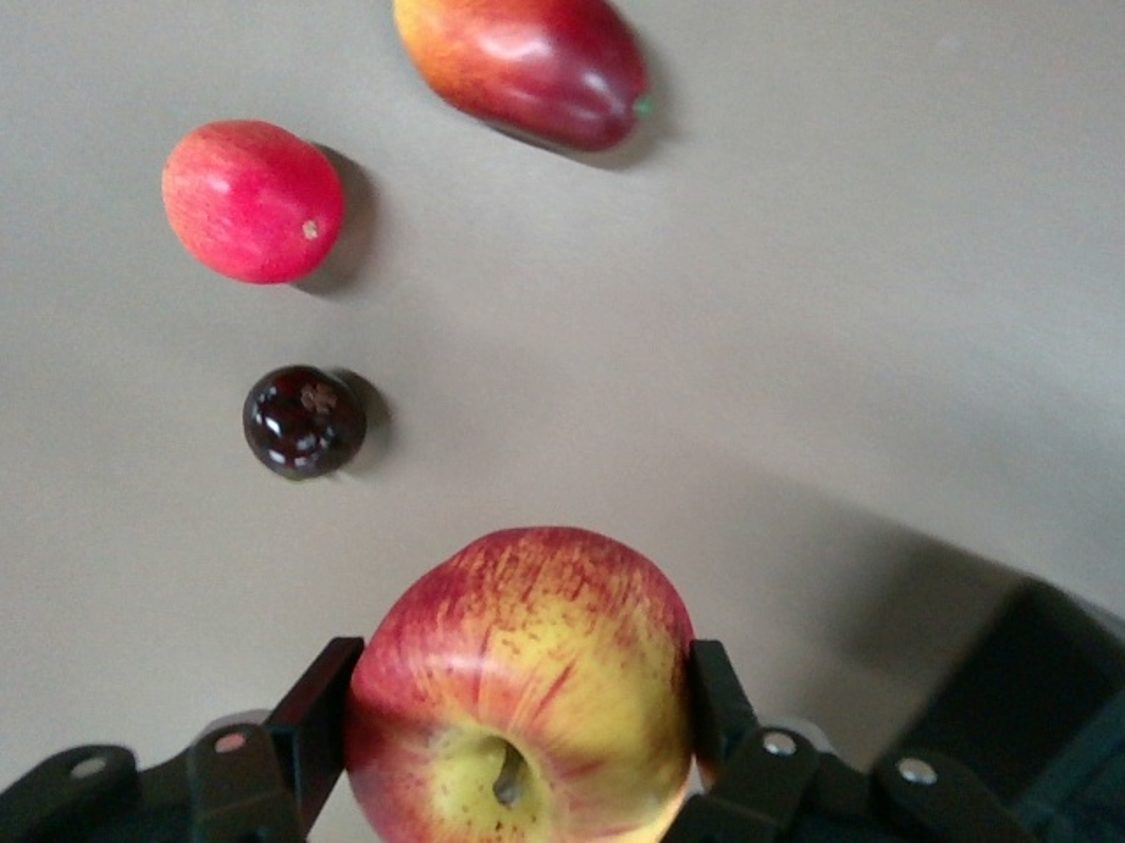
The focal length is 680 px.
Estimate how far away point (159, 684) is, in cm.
47.3
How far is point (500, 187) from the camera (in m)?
0.338
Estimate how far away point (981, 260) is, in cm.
29.8
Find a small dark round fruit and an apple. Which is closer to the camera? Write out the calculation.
Small dark round fruit: pixel (303, 424), depth ≈ 33.8 cm
Apple: pixel (519, 675), depth ≈ 12.3 cm
Compare the depths: 12.3 < 33.8
Closer to the camera: apple
